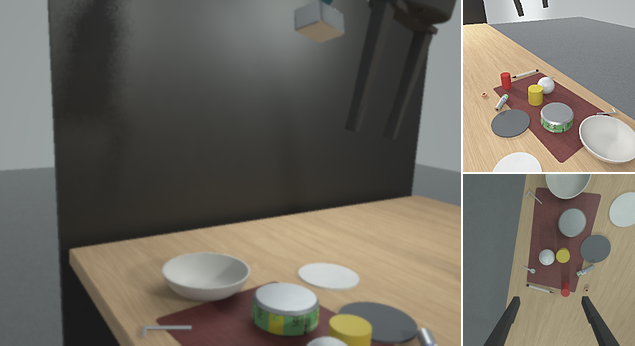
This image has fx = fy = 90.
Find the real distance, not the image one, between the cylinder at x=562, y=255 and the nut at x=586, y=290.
About 18.2 cm.

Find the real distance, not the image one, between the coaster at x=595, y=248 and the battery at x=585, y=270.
About 8.3 cm.

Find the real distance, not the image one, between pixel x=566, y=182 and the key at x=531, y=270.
About 32.4 cm.

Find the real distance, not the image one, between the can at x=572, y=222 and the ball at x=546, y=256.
About 13.3 cm.

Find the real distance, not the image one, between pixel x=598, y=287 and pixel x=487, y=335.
About 200.3 cm.

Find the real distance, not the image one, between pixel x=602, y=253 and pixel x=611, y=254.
About 3.0 cm.

